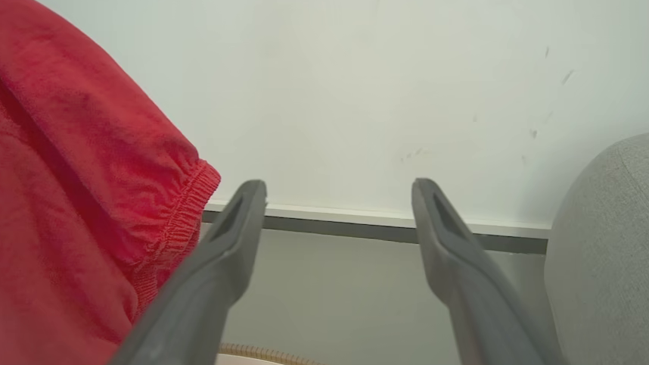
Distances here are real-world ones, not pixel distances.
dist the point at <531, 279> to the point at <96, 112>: 0.671m.
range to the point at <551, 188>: 0.580m.
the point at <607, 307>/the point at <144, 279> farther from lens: The point at <607, 307>.
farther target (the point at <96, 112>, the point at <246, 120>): The point at <246, 120>.
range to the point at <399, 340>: 0.580m.
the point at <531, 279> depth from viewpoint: 0.614m.
